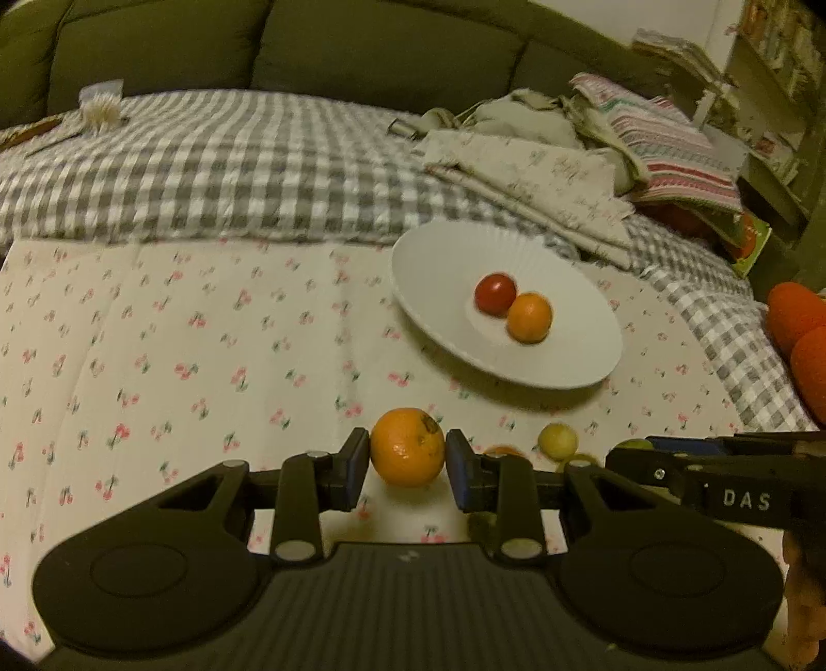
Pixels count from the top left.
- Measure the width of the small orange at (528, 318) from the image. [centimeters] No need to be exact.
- My estimate is 4 cm.
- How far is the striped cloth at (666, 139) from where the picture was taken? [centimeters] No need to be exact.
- Looks like 52 cm.
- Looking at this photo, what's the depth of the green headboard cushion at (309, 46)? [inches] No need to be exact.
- The depth is 24 in.
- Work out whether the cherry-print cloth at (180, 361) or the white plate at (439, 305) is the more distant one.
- I'd go with the white plate.
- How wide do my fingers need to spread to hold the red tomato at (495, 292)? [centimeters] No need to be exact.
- 3 cm, roughly.
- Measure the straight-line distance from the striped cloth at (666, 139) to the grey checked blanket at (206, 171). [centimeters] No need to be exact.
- They're about 74 cm apart.
